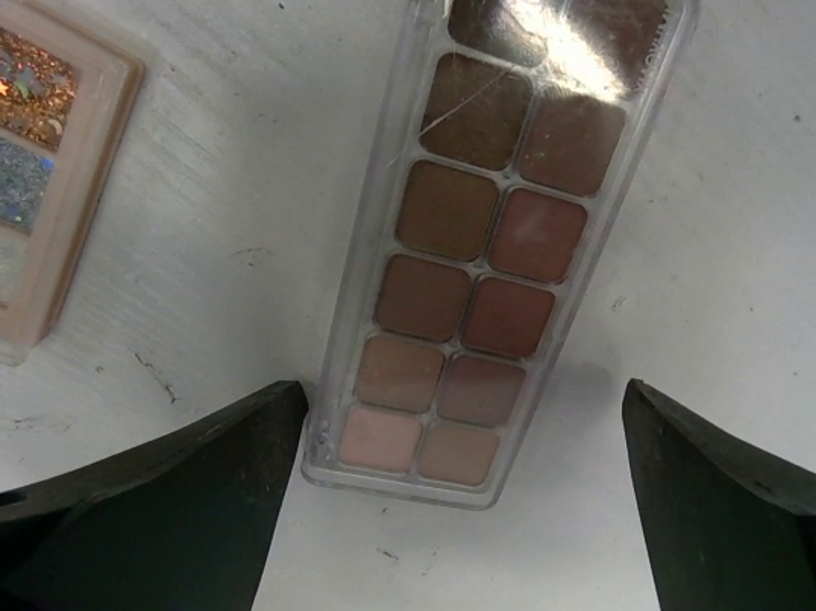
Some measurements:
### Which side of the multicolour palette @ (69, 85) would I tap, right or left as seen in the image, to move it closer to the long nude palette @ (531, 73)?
left

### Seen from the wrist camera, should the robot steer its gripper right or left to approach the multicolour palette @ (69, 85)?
left

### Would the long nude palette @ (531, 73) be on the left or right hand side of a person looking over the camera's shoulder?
right

